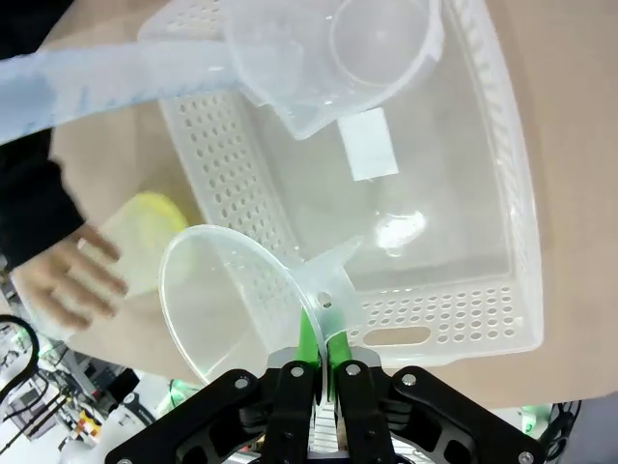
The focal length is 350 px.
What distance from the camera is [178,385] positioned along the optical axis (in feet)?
2.673

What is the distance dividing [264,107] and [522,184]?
21.0cm

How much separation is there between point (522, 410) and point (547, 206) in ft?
1.298

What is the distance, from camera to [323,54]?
242 mm

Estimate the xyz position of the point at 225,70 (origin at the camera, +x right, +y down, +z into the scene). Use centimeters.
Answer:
(-4.9, -9.6, 18.1)

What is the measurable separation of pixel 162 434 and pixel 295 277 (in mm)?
76

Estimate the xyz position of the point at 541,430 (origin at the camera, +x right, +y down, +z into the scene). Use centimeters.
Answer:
(39.4, 33.1, 43.9)

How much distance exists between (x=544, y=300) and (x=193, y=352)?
0.901ft

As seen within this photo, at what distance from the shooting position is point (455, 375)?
1.035 feet

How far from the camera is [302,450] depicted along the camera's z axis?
0.072m

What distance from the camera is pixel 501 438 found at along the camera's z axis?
6.9cm

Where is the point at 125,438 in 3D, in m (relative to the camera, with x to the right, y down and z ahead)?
(-0.457, 0.492, 0.669)

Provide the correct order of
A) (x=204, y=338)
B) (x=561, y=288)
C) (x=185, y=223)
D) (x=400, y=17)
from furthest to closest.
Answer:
(x=185, y=223) → (x=561, y=288) → (x=400, y=17) → (x=204, y=338)

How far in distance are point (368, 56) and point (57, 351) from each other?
1902mm

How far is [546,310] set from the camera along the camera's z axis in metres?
0.252

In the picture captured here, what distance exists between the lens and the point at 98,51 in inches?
4.39

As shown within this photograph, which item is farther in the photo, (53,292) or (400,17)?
(53,292)

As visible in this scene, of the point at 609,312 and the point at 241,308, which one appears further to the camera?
the point at 609,312

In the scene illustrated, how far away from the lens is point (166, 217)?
35.5 centimetres

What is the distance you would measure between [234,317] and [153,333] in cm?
39.1

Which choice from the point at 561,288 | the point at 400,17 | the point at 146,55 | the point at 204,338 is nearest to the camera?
the point at 146,55

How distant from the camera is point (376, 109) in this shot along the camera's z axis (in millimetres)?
246

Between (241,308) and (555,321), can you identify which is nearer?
(241,308)
